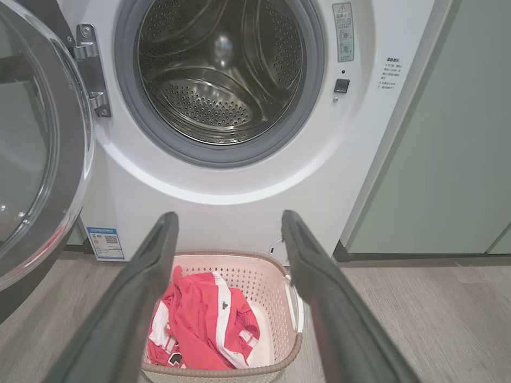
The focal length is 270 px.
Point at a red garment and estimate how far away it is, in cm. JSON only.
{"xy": [206, 318], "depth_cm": 50.3}
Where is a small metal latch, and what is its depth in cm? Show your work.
Position in the image: (85, 49)
Opposite edges: (79, 25), (98, 115)
Apparent size = sqrt((98 - 79)^2 + (115 - 25)^2) = 92 px
True size: about 14.0 cm
Depth = focal length * true size / apparent size = 270 * 14.0 / 92 = 41.1 cm
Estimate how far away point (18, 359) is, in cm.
52.3
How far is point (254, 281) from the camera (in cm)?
60.1
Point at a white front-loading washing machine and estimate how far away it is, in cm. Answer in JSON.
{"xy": [253, 83], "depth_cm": 81.2}
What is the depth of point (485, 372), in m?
0.54
